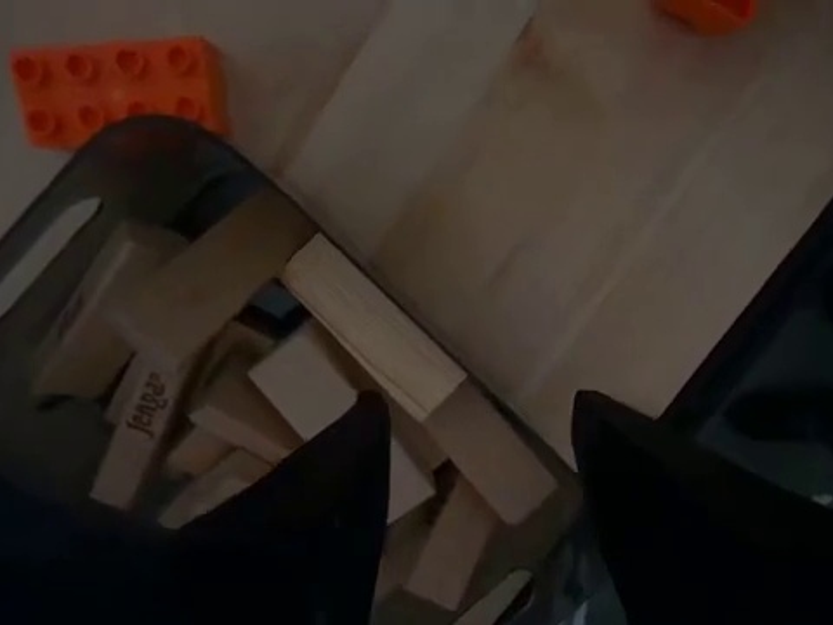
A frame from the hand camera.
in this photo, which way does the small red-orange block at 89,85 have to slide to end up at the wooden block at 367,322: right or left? Right.
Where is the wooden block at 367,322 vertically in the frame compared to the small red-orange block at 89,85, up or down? Down.
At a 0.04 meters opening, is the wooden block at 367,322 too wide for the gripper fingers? No.
